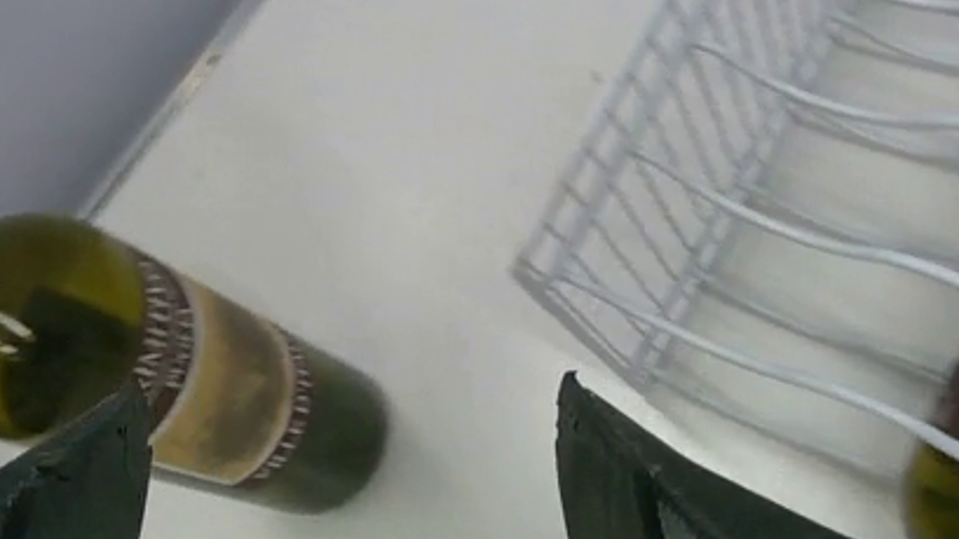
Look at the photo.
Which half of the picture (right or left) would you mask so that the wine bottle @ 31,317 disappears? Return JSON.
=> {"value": "left"}
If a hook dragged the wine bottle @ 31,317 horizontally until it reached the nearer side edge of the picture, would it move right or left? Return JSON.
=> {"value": "left"}
